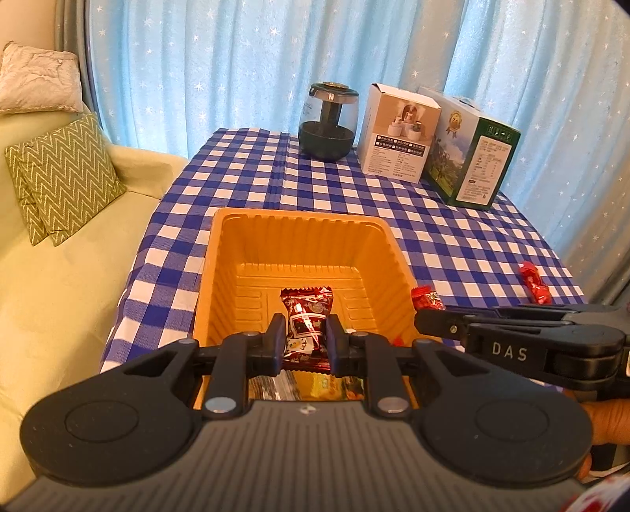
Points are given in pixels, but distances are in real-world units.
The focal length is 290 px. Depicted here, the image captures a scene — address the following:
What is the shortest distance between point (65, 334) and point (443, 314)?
0.827 meters

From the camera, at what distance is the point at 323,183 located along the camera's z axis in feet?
1.804

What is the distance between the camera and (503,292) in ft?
1.295

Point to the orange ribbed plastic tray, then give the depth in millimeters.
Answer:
[226, 275], 301 millimeters

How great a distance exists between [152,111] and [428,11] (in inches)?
40.59

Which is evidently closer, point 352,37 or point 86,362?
point 86,362

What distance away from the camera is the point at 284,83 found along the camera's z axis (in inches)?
31.69

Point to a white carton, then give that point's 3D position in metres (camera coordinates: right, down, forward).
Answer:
(400, 133), at (0.191, -0.237, 0.552)

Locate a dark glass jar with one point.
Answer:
(328, 122)

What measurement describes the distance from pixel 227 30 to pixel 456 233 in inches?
34.52

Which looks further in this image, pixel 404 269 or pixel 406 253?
pixel 406 253

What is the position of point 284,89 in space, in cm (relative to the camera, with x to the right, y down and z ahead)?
(-7.0, -49.4, 81.7)

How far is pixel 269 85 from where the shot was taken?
2.714 ft

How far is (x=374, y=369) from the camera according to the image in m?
0.077

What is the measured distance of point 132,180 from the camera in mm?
990

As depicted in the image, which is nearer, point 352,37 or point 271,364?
point 271,364

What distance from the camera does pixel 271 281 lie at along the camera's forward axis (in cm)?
34.9

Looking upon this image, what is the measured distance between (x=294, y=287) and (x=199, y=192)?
0.802ft

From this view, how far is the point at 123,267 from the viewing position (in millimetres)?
747

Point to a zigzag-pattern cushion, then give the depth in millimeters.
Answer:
(65, 177), 730 millimeters

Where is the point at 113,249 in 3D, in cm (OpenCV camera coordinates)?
(-60.7, 0.0, 78.2)

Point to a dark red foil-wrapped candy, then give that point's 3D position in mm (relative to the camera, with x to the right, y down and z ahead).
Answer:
[306,329], at (0, 41, 149)

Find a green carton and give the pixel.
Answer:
[470, 157]
